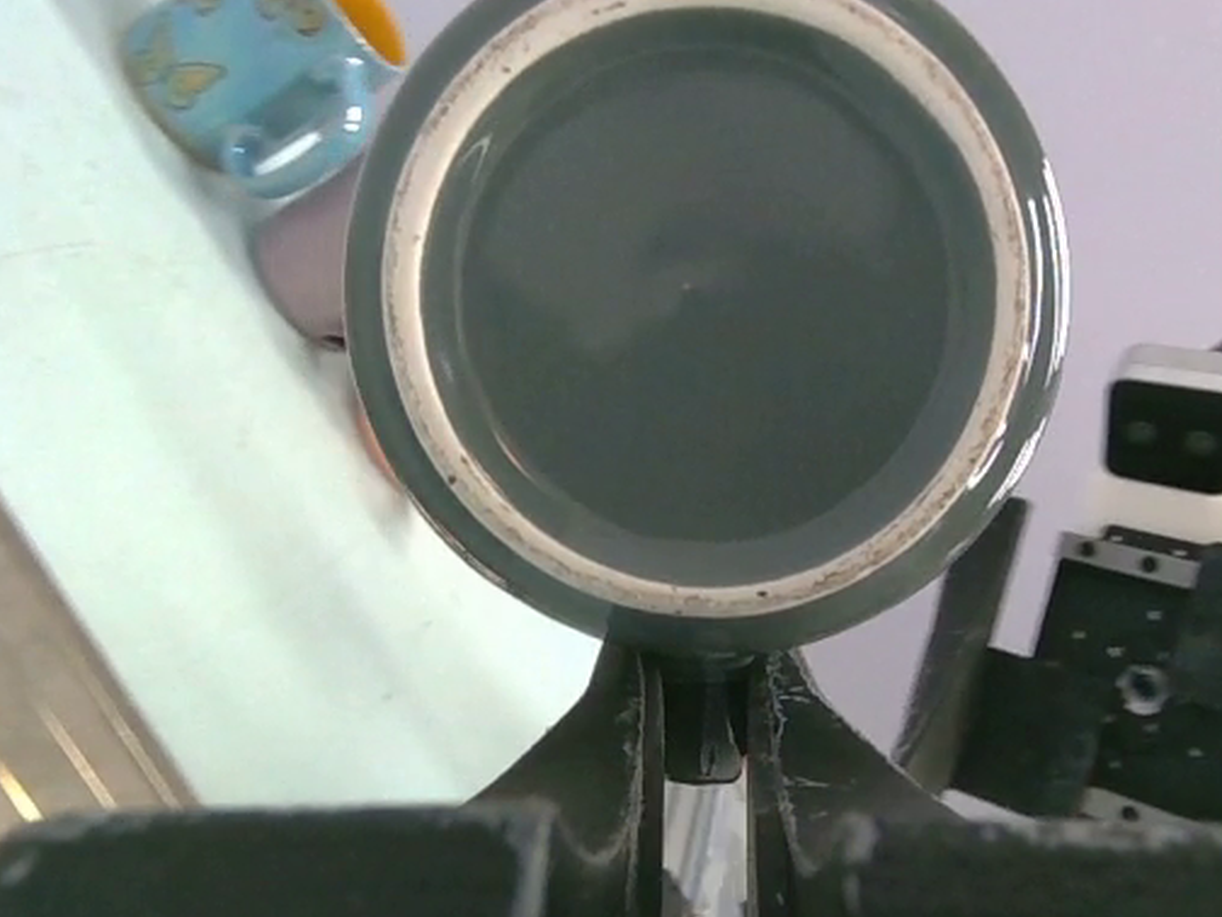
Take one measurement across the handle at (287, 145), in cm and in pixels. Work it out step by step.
True size ~ 8.6 cm
Edge pixels: (239, 180), (369, 87)
Size in pixels = sqrt((369 - 239)**2 + (180 - 87)**2) = 160 px
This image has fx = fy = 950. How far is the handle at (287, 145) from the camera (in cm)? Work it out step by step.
Depth = focal length * true size / size in pixels = 950 * 8.6 / 160 = 51.1 cm
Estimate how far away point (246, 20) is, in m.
0.453
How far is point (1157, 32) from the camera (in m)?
0.628
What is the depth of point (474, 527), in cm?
10.9
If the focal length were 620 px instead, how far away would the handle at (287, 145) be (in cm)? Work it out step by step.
Depth = focal length * true size / size in pixels = 620 * 8.6 / 160 = 33.3 cm
